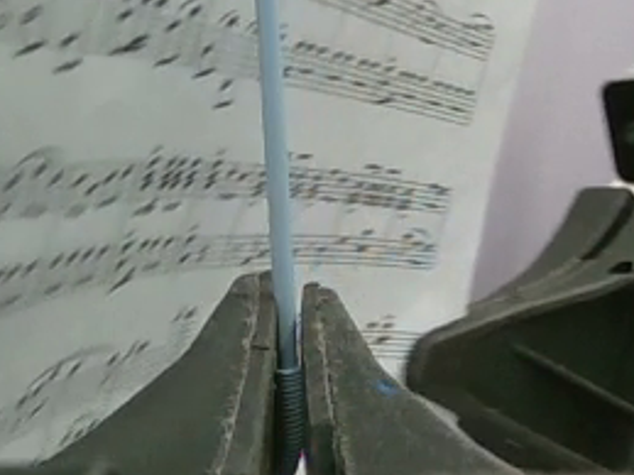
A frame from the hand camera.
What distance is the point at <204, 463> from the camera at?
A. 3.1 inches B. 6.7 inches
A

i need the depth for the point at <444, 383>
A. 7.0 inches B. 14.8 inches C. 10.2 inches
C

What's the depth to the point at <534, 189>?
A. 52.1 inches B. 12.2 inches C. 5.9 inches D. 25.3 inches
D

How far from the camera would you say the point at <380, 189> is?
A. 9.3 inches B. 19.1 inches C. 13.3 inches D. 6.4 inches
A

Estimate the distance from the camera to the point at <554, 297>.
A. 22.1 inches B. 11.1 inches
B

What is the true 3D distance from the point at <380, 189> to the point at <444, 383>?
A. 2.3 inches B. 7.5 inches C. 4.1 inches
A

